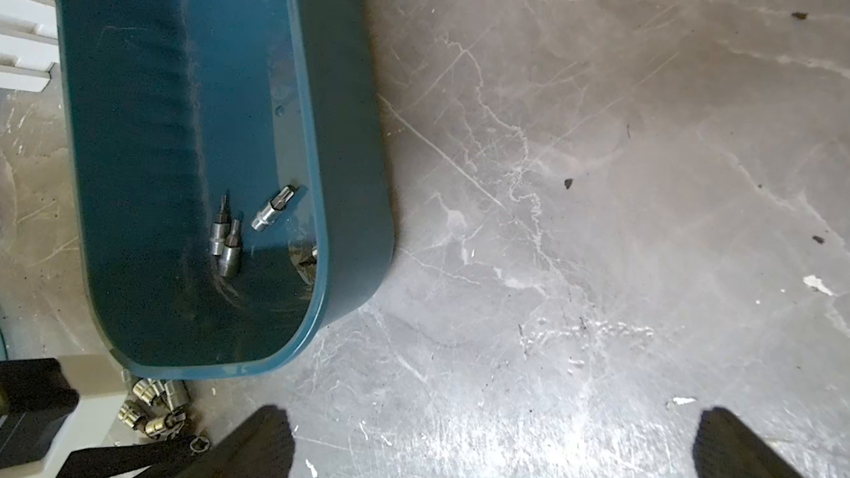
Looking at the image, is the box located at <202, 93> situated on the gripper's left or right?
=> left
What's the remaining forward stroke to the box located at <202, 93>? In centimetres, please. A rough figure will do. Number only.
=> 22
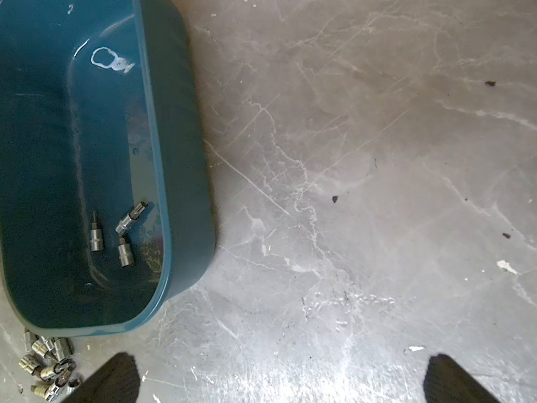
Looking at the image, is the storage box located at <34, 108> situated on the gripper's left or right?
=> left
What's the remaining forward stroke to the storage box located at <34, 108>? In centimetres, please. A rough figure will do. Number only.
=> 21
